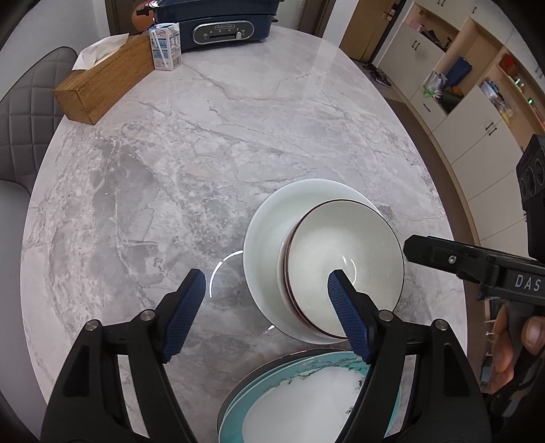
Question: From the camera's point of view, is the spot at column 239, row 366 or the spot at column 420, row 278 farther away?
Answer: The spot at column 420, row 278

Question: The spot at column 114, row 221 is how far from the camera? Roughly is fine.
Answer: 220 millimetres

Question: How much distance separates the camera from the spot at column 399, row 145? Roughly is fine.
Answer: 365 millimetres

